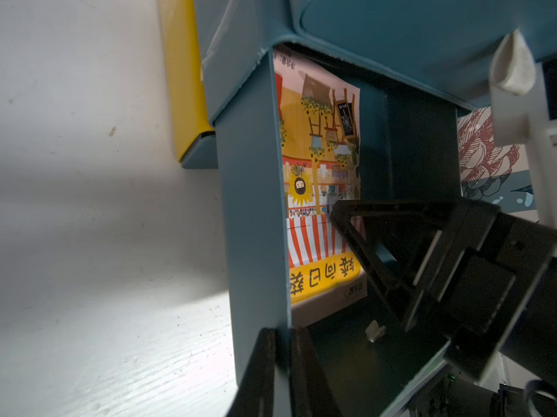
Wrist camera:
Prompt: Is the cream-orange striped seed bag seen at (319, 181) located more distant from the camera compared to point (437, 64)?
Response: yes

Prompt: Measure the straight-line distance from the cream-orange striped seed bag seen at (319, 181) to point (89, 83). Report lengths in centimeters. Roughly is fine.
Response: 18 cm

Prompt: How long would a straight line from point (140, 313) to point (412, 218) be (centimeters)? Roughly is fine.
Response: 20 cm

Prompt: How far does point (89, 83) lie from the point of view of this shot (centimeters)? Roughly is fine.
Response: 17 cm

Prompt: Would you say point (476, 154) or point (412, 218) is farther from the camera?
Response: point (476, 154)

